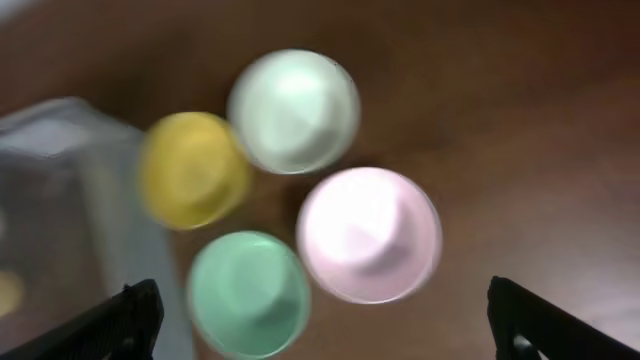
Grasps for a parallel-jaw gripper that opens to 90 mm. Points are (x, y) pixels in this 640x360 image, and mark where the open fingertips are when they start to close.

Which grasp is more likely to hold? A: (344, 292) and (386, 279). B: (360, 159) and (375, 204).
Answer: B

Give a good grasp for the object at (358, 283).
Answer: [[310, 189], [365, 232]]

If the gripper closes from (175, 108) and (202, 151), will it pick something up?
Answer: Yes

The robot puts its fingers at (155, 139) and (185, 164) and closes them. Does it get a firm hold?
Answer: Yes

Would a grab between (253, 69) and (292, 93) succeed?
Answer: Yes

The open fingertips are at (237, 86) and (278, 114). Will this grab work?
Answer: Yes

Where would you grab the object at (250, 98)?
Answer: [[254, 62], [296, 95]]

